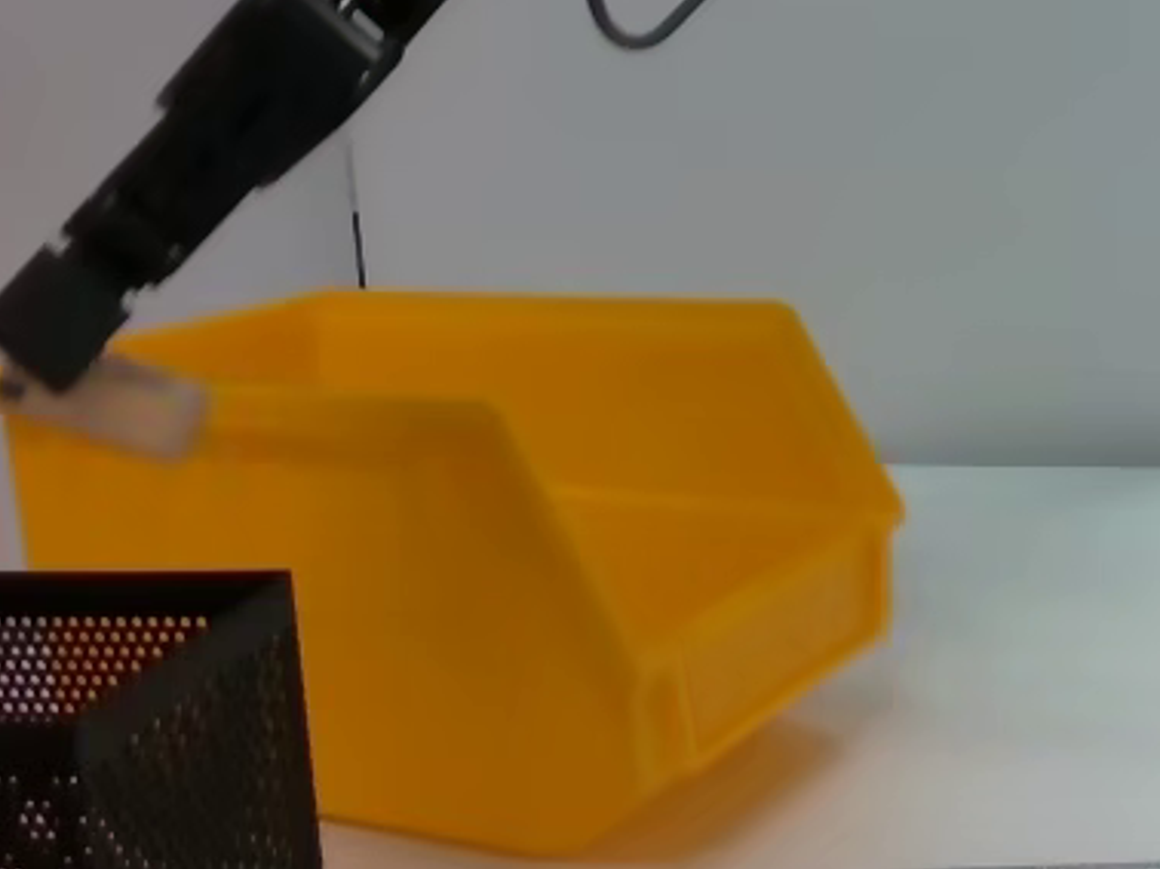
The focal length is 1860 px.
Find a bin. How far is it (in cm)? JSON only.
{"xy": [673, 548], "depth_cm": 56.0}
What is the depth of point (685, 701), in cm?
43.3
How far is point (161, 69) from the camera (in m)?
0.741
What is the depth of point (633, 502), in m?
0.568
